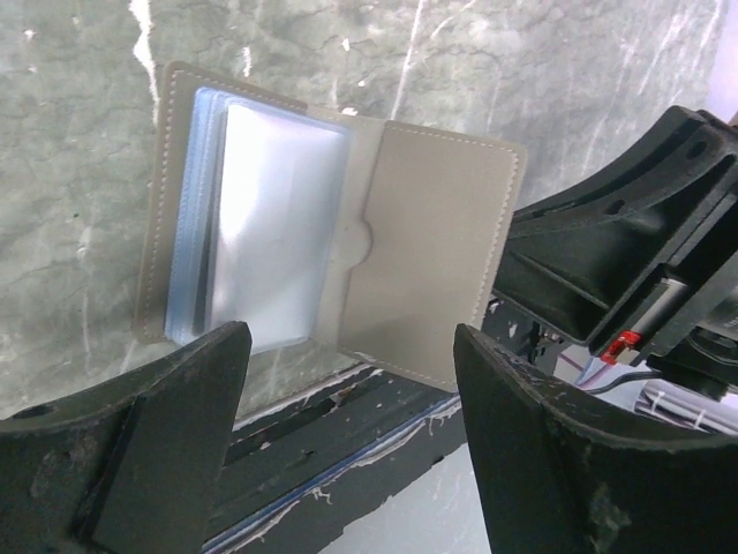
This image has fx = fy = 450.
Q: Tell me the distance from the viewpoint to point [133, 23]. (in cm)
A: around 14.5 centimetres
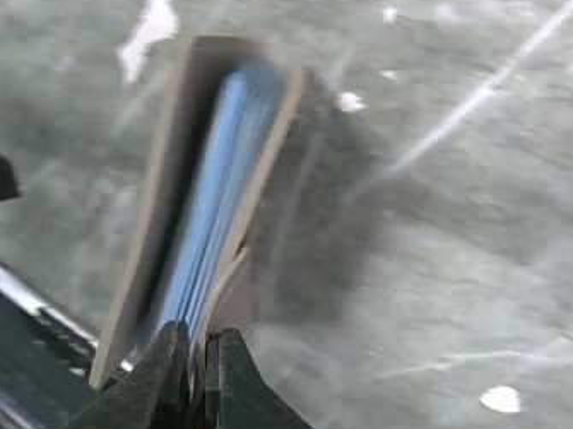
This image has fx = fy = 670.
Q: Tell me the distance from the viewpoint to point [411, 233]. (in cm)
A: around 22.0 centimetres
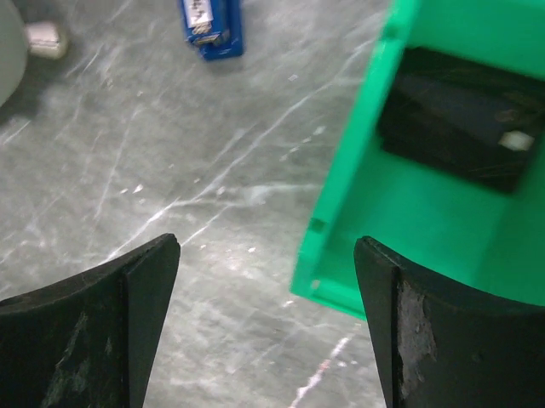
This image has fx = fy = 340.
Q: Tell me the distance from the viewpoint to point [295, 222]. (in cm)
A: around 23.8 centimetres
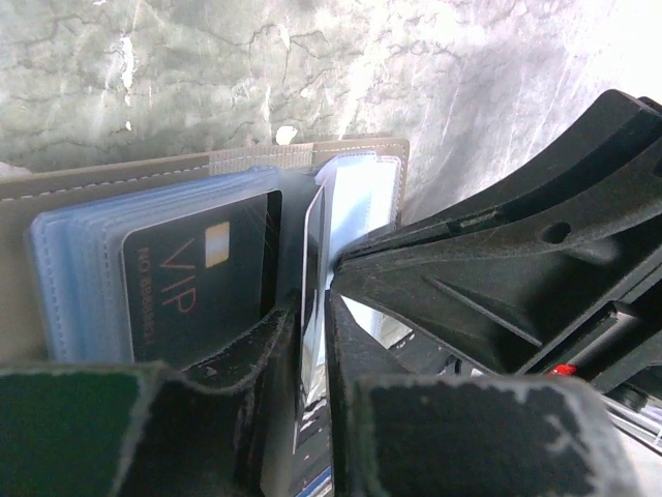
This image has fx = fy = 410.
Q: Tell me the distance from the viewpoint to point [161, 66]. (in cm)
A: around 9.9 centimetres
